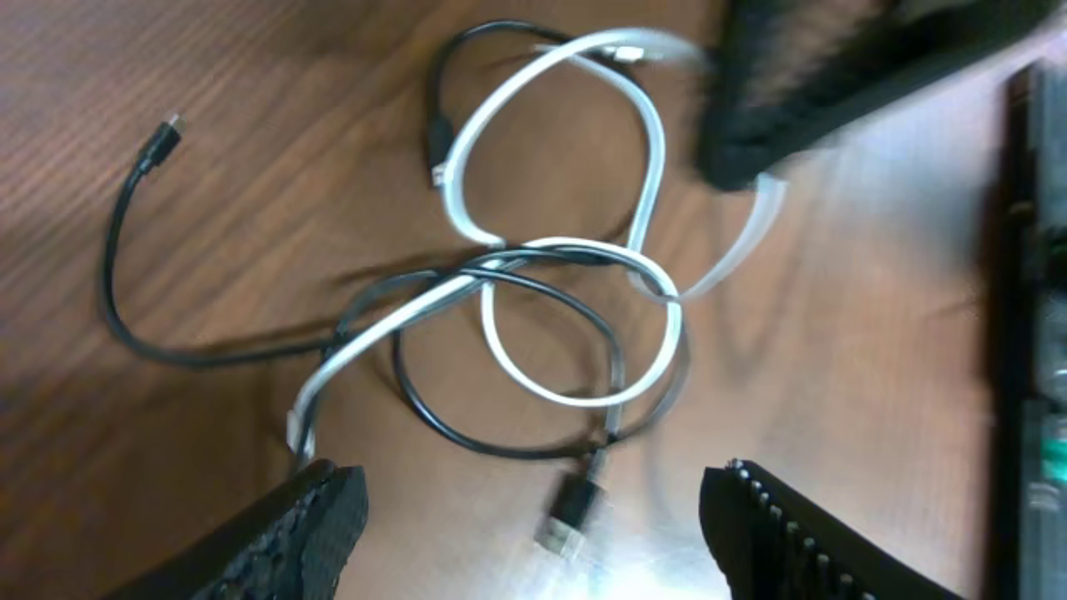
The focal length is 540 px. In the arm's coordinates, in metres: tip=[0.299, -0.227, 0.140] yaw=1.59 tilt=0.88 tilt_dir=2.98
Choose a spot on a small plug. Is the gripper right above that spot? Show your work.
Small plug: at (160, 144)
Spot straight below the gripper: (459, 514)
Error right in the picture ≈ -0.153 m
Error up in the picture ≈ 0.162 m
Picture right, in the arm's axes = (cos(yaw), sin(yaw)) = (cos(1.59), sin(1.59)) = (-0.019, 1.000)
Picture up, in the arm's axes = (-sin(yaw), cos(yaw)) = (-1.000, -0.019)
Move = error right × picture right + error up × picture up = -0.153 × (-0.019, 1.000) + 0.162 × (-1.000, -0.019) = (-0.159, -0.156) m
Target = tip + move = (0.299, -0.227) + (-0.159, -0.156) = (0.140, -0.383) m
Distance to move = √((-0.159)² + (-0.156)²) = 0.223 m
Lined up (within 0.02 m)? 0.223 ≥ 0.02, so no
